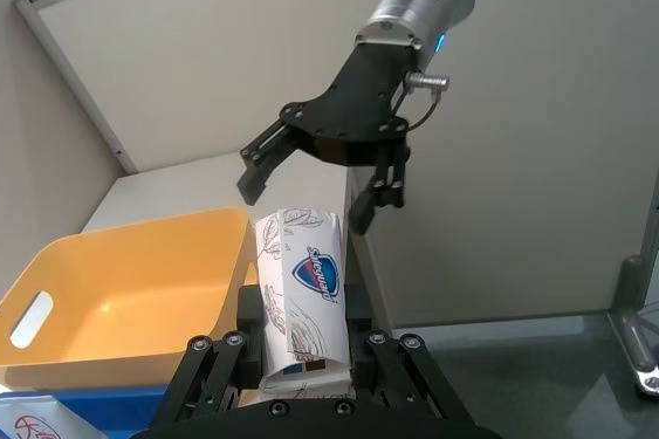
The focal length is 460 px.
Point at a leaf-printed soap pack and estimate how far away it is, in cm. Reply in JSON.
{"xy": [299, 240], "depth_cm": 16.7}
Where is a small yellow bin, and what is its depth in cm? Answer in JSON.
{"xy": [105, 309], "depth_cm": 65.3}
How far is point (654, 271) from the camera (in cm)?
106.0
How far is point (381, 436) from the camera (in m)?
0.107
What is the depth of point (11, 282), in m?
0.726
